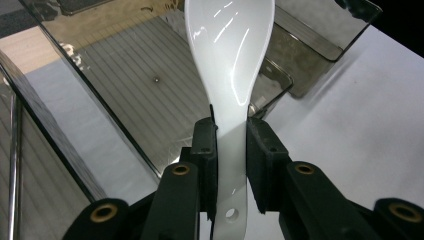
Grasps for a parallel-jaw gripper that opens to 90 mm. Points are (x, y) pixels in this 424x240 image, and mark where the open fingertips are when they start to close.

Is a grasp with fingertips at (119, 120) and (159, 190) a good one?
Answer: No

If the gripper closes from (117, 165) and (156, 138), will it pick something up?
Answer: Yes

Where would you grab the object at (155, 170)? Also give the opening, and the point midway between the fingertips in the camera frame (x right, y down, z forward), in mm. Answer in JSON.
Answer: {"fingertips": [[125, 161], [151, 144]], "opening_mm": 27, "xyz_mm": [-68, 30, 200]}

